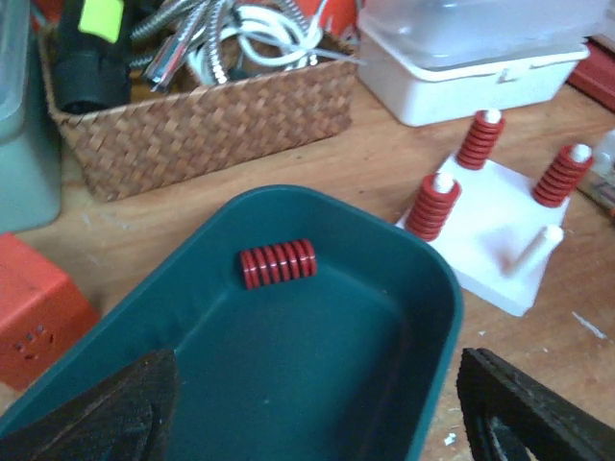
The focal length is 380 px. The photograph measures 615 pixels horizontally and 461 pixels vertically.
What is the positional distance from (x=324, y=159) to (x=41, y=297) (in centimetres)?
27.2

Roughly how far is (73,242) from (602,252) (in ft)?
1.515

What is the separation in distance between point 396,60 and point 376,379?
1.094 feet

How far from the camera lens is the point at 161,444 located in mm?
82

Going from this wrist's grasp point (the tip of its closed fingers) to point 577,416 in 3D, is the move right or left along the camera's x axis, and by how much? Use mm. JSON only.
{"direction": "right", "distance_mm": 40}

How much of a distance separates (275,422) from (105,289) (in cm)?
15.7

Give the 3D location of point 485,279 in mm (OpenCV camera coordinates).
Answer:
(135, 35, 293)

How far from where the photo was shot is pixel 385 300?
281mm

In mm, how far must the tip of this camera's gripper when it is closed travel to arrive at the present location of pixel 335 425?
155

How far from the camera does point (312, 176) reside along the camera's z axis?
374mm

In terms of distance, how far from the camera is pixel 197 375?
0.780 feet

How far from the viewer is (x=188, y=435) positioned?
0.215 meters

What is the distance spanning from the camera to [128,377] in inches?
2.90

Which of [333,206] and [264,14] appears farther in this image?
[264,14]

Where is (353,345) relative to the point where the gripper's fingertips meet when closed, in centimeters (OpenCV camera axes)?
(2.6, 4.3, 16.5)

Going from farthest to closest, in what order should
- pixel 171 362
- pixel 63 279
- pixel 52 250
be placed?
pixel 52 250 > pixel 63 279 > pixel 171 362

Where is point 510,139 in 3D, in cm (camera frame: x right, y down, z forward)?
(23.7, -11.5, 44.9)

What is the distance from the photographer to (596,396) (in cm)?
25.5

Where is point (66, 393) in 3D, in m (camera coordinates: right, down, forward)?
(-0.122, 0.078, 0.182)

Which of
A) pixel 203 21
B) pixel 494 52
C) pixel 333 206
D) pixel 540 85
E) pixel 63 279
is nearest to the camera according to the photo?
pixel 63 279

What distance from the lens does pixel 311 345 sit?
25.8 centimetres

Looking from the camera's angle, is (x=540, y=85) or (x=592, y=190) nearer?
(x=592, y=190)

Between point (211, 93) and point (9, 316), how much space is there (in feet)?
0.667

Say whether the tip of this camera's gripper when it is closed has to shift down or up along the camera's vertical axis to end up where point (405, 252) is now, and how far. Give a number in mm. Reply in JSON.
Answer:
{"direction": "up", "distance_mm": 22}

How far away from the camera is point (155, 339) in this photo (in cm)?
23.0

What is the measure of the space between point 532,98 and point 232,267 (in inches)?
18.12

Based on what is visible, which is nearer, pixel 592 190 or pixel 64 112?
pixel 64 112
